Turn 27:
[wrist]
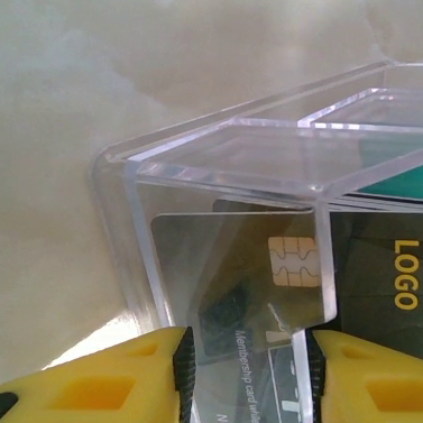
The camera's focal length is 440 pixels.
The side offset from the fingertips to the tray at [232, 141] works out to 0.4 cm left.
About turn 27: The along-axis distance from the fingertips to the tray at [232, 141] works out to 2.7 cm.
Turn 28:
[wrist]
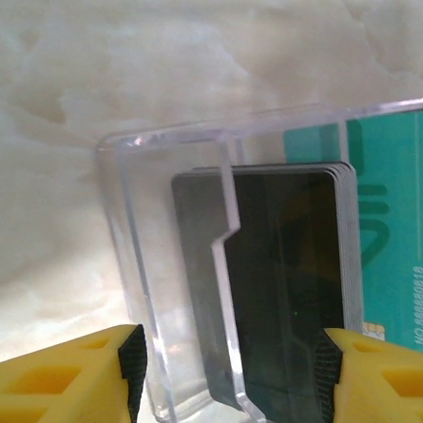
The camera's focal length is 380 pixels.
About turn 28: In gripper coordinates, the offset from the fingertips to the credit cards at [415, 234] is 5.5 cm right, 1.6 cm up and 2.8 cm forward.
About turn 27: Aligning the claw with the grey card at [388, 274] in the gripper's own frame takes 2.5 cm right and 2.3 cm up.
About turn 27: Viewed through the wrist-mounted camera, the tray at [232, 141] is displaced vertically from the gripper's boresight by 3.7 cm up.
